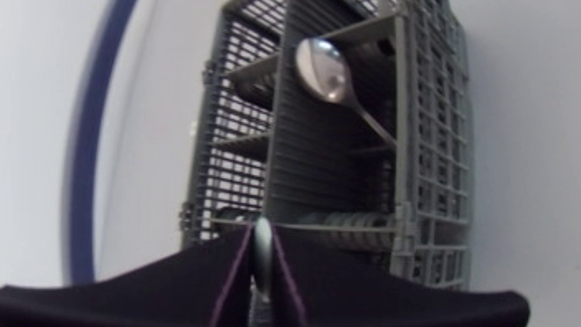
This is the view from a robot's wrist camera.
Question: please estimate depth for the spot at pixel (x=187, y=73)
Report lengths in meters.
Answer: 0.528

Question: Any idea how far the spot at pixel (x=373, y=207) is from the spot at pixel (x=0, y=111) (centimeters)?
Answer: 62.1

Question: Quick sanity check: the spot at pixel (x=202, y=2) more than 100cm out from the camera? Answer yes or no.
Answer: no

